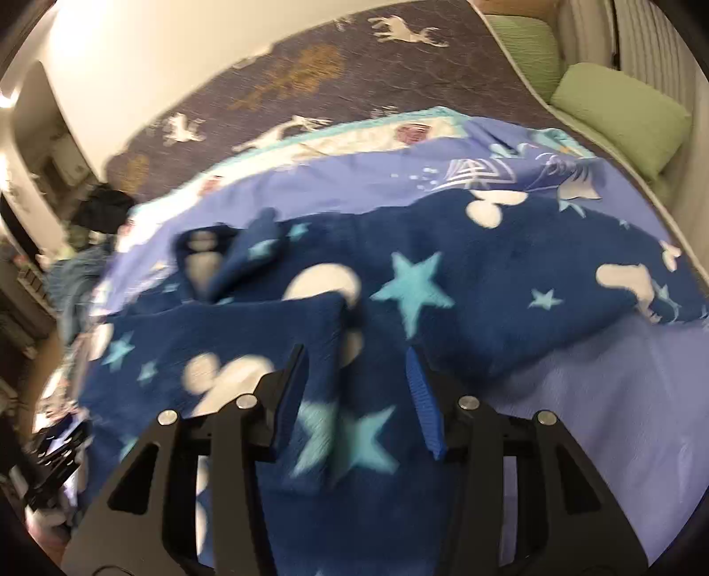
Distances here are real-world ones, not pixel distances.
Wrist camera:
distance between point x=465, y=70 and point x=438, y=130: 34.7 centimetres
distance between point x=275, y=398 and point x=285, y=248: 17.8 centimetres
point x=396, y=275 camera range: 18.2 centimetres
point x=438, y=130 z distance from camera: 57.4 centimetres
